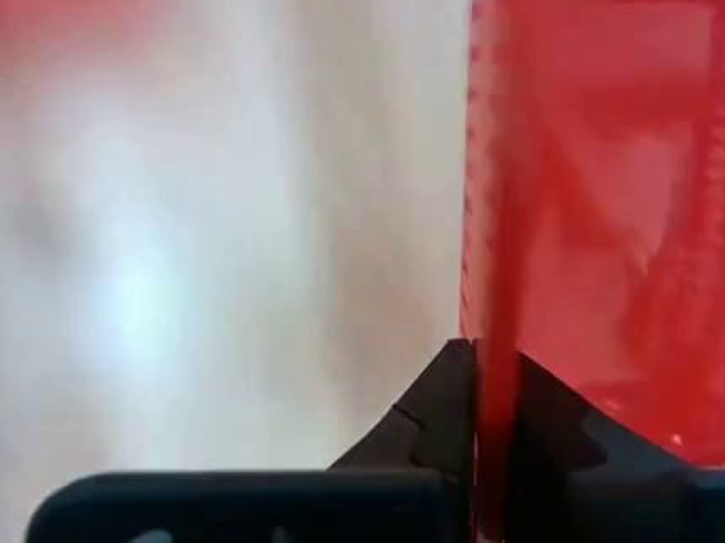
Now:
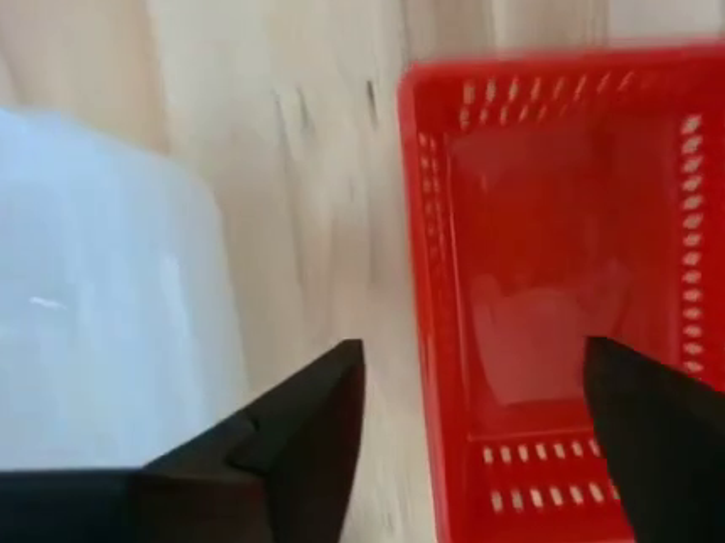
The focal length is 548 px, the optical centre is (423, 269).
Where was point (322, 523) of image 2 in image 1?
on the gripper
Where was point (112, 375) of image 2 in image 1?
out of view
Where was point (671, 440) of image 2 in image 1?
on the gripper
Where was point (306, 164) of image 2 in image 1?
out of view
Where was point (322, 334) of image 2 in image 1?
out of view
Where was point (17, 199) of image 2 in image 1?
out of view
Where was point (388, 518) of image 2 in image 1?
out of view
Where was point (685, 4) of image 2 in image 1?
out of view
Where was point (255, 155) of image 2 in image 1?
out of view
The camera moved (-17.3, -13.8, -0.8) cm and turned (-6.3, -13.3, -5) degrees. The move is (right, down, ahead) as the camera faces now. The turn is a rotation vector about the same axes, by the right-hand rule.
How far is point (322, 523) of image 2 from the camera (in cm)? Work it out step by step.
Match in image 1: it moves with the camera, so can't triangulate
Depth ≈ 7.9 cm
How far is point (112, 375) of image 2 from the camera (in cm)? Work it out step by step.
Match in image 1: out of view, so can't triangulate
Depth ≈ 23.1 cm
